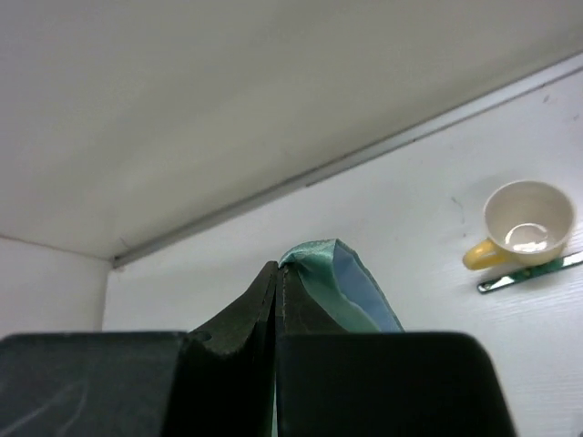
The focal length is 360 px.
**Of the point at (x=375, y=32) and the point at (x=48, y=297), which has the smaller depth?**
point at (x=375, y=32)

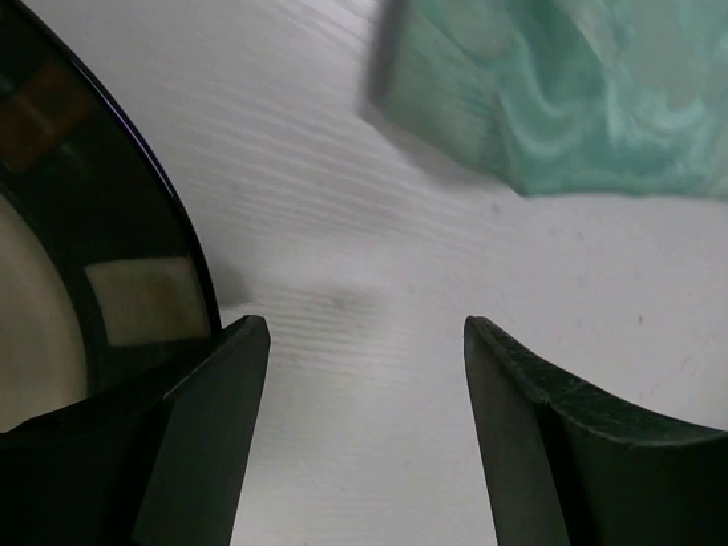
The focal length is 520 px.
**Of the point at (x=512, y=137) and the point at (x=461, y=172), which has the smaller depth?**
point at (x=512, y=137)

